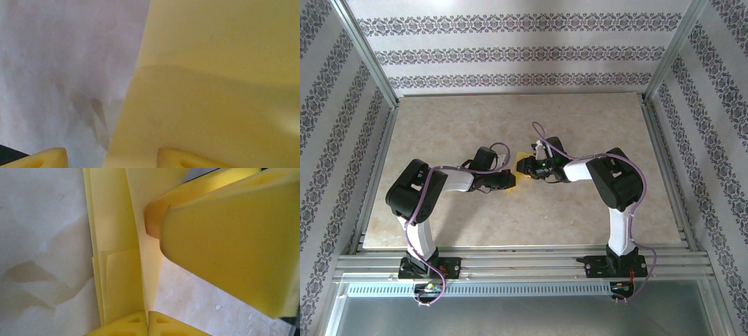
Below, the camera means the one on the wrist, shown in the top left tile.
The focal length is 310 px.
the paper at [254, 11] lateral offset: 3.4 cm right
